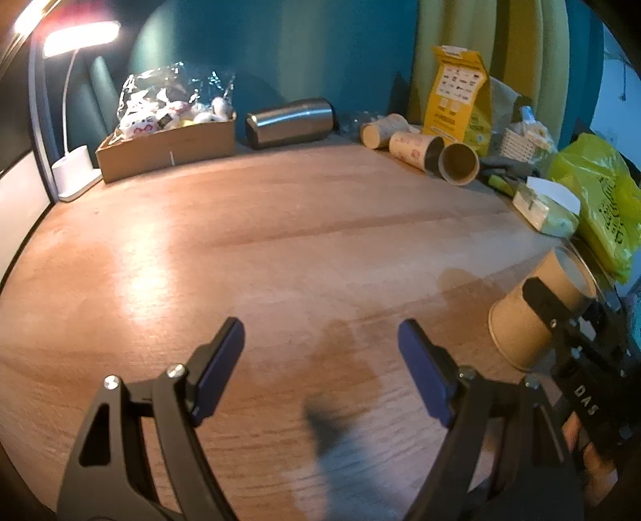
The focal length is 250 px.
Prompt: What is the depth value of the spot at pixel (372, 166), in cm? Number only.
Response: 37.2

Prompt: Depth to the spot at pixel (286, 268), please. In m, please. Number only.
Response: 0.199

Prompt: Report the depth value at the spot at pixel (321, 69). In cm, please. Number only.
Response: 40.2

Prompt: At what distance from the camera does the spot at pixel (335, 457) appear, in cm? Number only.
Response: 10.0

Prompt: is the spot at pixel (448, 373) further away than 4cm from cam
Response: yes

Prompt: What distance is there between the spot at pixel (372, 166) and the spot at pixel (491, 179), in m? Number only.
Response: 0.244

